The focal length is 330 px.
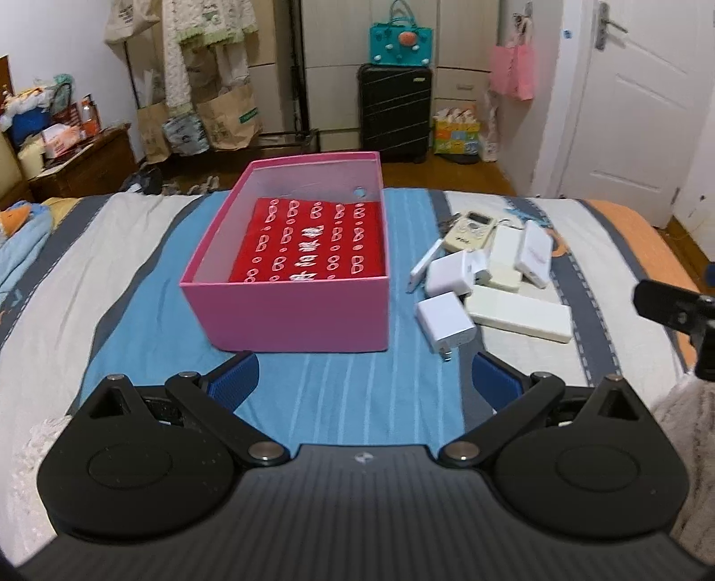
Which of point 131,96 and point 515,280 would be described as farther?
point 131,96

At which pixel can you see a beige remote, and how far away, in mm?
(472, 228), 495 mm

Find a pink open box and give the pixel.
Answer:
(295, 309)

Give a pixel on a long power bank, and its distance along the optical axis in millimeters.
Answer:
[521, 313], 367 millimeters

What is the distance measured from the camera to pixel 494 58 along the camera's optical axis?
51.65 inches

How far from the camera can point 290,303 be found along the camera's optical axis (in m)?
0.305

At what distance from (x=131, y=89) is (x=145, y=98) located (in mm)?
108

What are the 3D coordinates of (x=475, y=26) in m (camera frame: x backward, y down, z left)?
(-1.324, -1.317, -0.604)

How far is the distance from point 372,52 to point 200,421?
5.353 ft

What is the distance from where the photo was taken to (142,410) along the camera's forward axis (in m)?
0.067

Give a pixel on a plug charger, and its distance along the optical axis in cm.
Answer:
(445, 322), 35.0 cm

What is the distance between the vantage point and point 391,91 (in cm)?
140.7

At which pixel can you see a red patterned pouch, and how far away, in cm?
(313, 242), 46.7 cm

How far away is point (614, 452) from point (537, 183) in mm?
1530

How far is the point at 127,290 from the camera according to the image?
436 mm

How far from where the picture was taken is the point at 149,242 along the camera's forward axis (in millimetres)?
529

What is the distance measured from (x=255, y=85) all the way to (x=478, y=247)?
1.687 m

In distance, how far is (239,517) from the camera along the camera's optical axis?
0.040m

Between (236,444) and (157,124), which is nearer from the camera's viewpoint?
(236,444)

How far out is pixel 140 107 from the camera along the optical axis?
139.0 cm

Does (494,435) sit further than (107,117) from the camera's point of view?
No

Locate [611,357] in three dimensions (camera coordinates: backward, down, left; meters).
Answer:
(-0.315, 0.101, -0.306)
